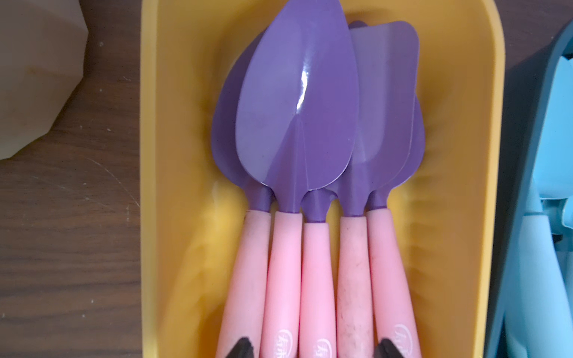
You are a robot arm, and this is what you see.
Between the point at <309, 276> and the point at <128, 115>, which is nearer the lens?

point at <309, 276>

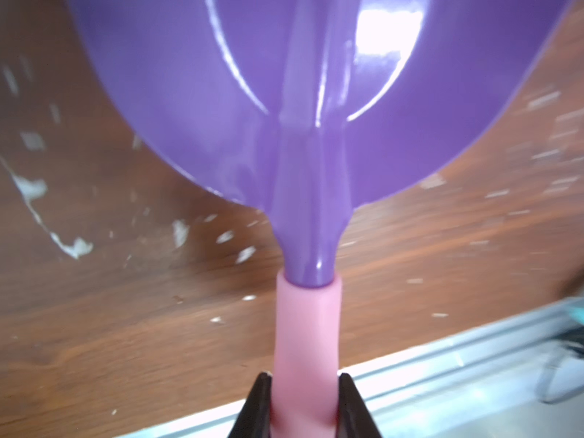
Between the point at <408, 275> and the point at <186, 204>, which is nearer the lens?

point at <186, 204>

